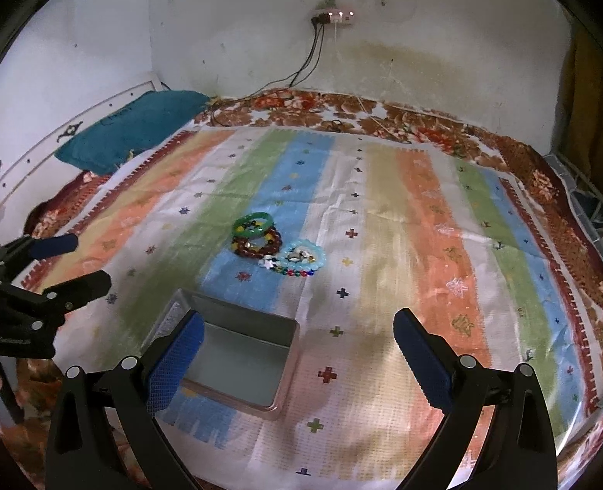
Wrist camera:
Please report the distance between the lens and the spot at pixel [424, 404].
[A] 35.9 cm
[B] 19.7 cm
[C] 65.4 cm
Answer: [B] 19.7 cm
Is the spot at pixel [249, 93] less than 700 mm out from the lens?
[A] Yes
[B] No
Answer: [B] No
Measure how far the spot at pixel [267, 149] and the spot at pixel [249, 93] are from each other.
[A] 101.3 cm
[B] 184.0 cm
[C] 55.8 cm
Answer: [C] 55.8 cm
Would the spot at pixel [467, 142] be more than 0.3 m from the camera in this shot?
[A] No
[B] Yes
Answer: [B] Yes
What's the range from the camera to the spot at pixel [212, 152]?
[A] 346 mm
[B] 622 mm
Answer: [B] 622 mm
